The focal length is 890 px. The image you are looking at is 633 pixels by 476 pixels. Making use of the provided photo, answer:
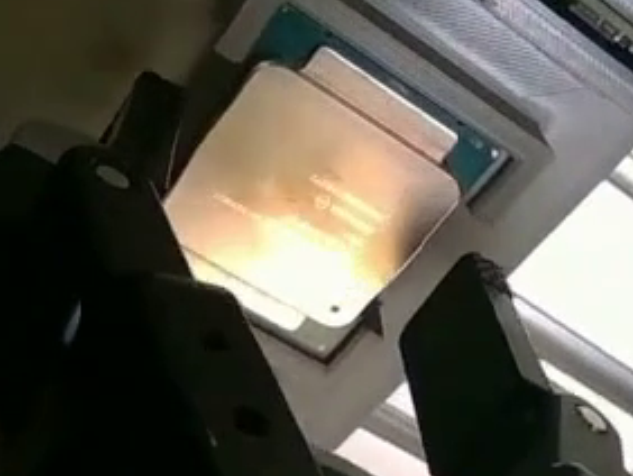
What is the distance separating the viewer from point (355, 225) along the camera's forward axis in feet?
0.504

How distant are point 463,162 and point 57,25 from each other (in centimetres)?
7.3

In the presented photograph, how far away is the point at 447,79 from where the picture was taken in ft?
0.480

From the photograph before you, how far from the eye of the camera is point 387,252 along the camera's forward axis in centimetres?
15.7

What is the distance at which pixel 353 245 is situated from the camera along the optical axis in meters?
0.156

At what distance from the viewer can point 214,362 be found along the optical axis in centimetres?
8.4

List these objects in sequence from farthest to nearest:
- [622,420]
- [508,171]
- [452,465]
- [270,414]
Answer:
[622,420] > [508,171] > [452,465] > [270,414]

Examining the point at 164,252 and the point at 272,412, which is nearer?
the point at 272,412

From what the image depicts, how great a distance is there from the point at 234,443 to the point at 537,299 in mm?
128

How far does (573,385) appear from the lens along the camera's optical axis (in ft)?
0.668

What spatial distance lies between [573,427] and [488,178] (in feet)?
0.169

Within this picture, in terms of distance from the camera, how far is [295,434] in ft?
0.266

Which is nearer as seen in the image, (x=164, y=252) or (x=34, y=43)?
(x=164, y=252)

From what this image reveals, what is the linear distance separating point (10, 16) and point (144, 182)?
51 mm

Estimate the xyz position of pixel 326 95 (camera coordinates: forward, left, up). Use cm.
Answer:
(14.2, -0.2, 2.3)

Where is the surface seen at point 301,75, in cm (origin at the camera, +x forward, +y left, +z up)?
(14.1, 0.2, 2.6)

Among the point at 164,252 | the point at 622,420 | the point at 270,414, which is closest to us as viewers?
the point at 270,414

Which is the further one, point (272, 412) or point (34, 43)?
point (34, 43)

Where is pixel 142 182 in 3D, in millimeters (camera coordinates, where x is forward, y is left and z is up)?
(118, 23, 7)

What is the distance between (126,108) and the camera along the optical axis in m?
0.137

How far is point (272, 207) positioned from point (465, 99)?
0.121 feet

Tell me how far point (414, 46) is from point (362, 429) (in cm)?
9.9

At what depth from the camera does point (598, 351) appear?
20.0cm
